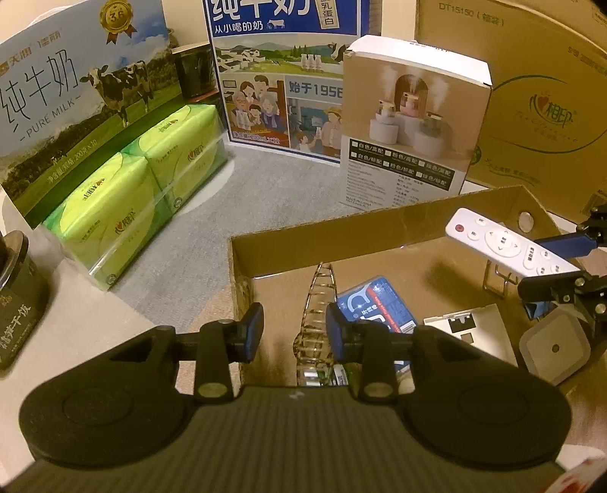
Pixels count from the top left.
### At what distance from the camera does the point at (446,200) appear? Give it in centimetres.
24.1

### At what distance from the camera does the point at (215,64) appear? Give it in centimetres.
34.6

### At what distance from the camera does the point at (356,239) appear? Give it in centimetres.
25.8

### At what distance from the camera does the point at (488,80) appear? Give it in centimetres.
16.3

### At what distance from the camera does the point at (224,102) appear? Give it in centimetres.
39.5

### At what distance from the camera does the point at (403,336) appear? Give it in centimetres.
9.5

